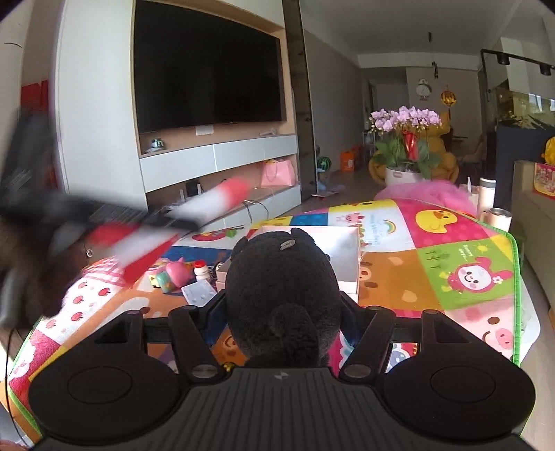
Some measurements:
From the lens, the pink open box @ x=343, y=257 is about 0.486 metres away.
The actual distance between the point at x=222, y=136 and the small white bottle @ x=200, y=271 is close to 1.701 metres.
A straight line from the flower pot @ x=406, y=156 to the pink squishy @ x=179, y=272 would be 1.185 metres long.
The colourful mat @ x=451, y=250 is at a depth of 0.458 metres.
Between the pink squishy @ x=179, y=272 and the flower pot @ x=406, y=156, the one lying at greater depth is the flower pot.
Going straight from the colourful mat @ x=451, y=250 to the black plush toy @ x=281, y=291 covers 0.505 metres.
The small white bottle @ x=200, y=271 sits 0.439 metres from the camera.
